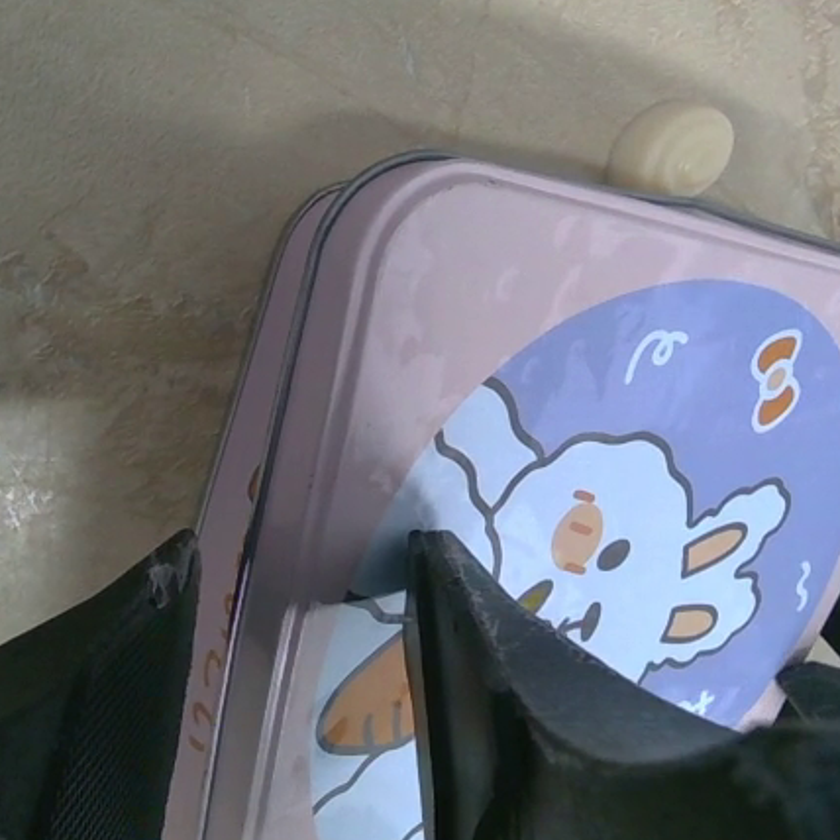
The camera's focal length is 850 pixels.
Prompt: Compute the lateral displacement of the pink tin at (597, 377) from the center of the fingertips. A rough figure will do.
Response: Should be 5cm to the right.

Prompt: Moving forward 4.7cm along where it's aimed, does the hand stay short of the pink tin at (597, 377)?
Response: nope

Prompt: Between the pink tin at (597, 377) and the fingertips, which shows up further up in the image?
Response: The pink tin at (597, 377) is further up in the image.

